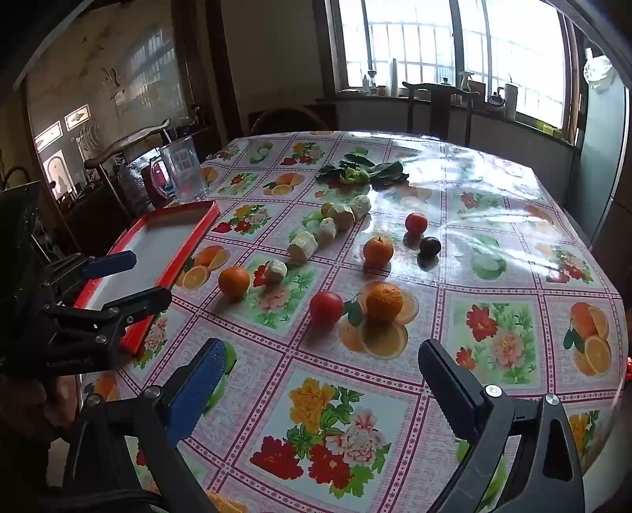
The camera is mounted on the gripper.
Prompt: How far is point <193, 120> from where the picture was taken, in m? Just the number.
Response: 1.254

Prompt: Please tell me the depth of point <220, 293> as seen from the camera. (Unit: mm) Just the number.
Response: 275

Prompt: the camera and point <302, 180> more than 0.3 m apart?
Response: Yes

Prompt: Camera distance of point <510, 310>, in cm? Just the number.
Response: 19.5

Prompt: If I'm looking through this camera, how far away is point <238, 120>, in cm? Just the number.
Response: 160.9

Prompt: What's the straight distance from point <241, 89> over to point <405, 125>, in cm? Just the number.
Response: 130.7

